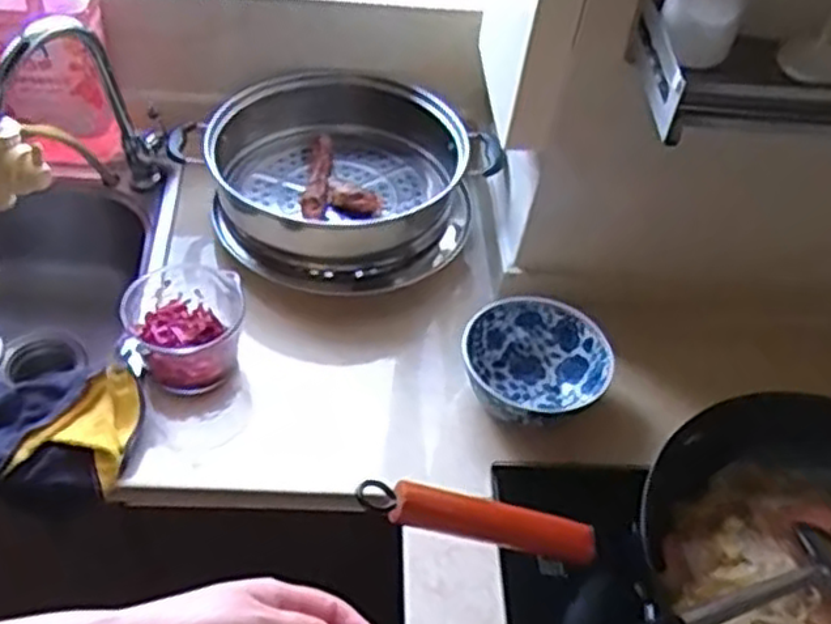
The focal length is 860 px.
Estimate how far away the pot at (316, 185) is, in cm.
100.4
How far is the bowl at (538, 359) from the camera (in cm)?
86.3
